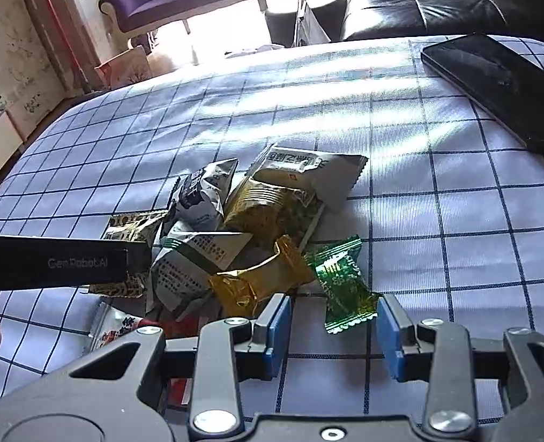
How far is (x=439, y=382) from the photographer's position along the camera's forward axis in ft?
0.210

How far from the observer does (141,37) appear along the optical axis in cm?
258.0

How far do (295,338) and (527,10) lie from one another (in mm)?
1263

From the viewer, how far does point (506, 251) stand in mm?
191

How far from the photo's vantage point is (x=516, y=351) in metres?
0.068

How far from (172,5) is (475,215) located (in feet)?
8.533

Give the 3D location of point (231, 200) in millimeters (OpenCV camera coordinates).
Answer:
(-26, -13, 255)

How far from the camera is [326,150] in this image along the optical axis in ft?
0.945

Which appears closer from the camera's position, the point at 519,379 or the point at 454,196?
the point at 519,379

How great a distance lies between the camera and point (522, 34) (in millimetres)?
911

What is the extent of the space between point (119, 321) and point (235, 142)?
174 mm

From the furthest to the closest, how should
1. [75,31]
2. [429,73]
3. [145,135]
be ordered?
[75,31] → [145,135] → [429,73]

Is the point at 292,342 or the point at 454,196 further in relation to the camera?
the point at 454,196

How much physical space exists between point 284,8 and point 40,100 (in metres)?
1.824

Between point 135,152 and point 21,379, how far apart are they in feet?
0.748

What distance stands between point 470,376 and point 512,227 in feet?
0.559

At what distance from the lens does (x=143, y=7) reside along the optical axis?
232.3 centimetres

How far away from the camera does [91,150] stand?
0.397 m

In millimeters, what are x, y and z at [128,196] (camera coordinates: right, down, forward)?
(-122, -19, 321)

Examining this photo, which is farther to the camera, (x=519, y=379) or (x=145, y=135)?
(x=145, y=135)

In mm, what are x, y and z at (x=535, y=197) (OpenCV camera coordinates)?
(160, -14, 206)

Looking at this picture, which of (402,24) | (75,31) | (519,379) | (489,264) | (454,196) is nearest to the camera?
(519,379)

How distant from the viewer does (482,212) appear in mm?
212
